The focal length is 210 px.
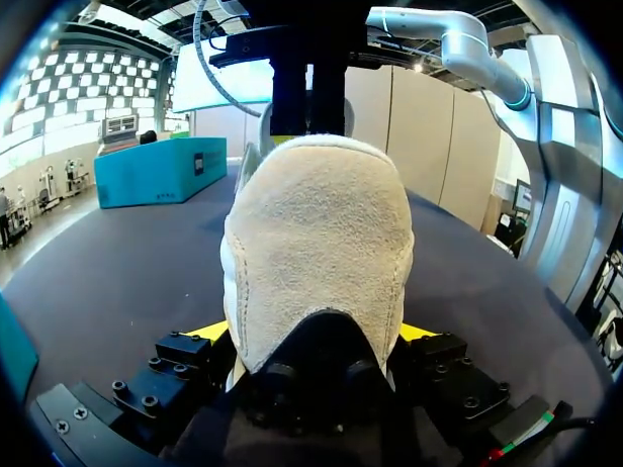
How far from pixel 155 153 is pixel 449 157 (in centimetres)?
266.7

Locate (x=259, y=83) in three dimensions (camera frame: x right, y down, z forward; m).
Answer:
(-0.380, -1.101, 1.250)

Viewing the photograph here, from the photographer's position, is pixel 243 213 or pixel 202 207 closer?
pixel 243 213

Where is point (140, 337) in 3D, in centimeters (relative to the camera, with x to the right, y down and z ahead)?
(-12.8, 7.5, 10.6)

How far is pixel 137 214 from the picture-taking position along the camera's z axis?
0.331m

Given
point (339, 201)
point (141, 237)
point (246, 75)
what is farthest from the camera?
point (246, 75)

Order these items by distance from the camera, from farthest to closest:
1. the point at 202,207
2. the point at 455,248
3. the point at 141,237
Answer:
the point at 202,207 → the point at 455,248 → the point at 141,237

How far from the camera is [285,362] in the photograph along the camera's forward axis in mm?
59

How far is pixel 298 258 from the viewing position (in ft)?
0.211

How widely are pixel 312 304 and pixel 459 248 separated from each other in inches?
12.76

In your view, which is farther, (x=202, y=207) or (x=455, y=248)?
(x=202, y=207)

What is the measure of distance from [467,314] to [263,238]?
197 millimetres

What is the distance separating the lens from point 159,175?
0.362 m

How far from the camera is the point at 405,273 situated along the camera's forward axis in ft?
0.236

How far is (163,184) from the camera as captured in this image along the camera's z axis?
14.66 inches

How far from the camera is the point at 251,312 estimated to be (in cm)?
6.6

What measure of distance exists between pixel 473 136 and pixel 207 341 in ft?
9.730

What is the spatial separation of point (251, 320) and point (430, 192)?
2.628m

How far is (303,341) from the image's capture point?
0.199ft

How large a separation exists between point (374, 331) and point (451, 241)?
1.055 ft

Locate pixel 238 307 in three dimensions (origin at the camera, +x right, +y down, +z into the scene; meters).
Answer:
(-0.025, 0.025, 0.067)

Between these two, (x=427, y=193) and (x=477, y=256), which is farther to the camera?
(x=427, y=193)

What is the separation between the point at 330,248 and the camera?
0.064m
